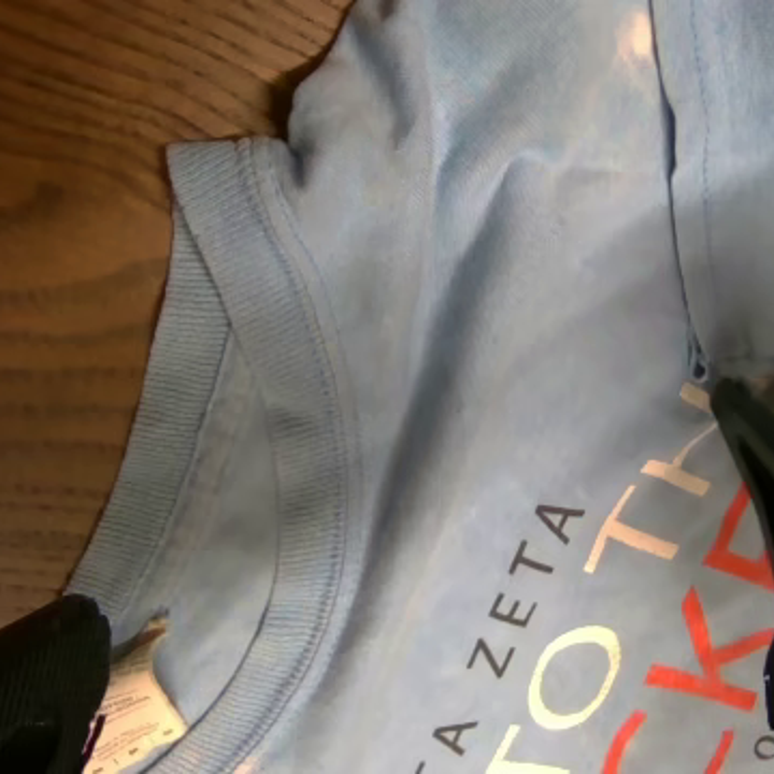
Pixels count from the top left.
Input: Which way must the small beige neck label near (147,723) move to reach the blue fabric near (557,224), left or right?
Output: right
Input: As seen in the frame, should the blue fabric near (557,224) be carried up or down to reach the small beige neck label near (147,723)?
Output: down
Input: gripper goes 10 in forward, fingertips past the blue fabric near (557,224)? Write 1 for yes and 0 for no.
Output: 1
